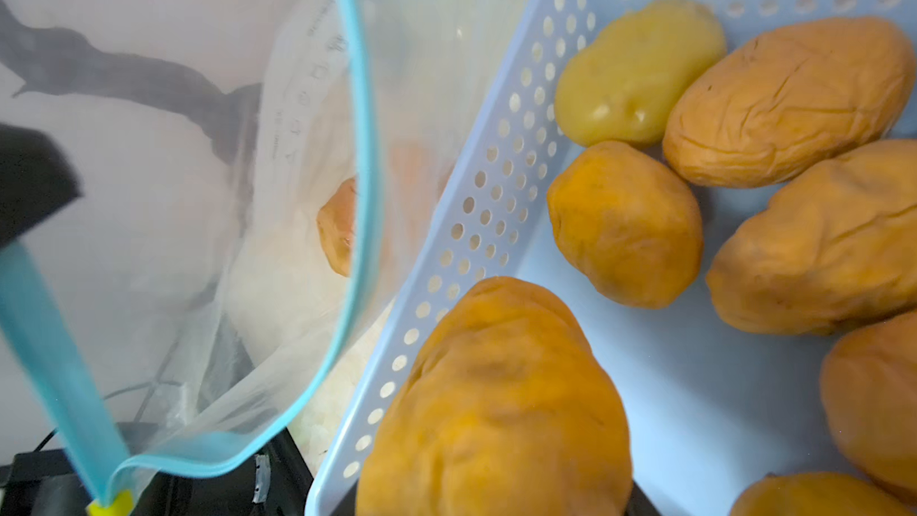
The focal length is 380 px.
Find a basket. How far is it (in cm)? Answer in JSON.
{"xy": [718, 388], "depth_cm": 18.0}
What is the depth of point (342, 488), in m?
0.201
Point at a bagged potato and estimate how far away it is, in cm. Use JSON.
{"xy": [494, 484], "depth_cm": 6.5}
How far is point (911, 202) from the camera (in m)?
0.120
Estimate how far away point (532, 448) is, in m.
0.068
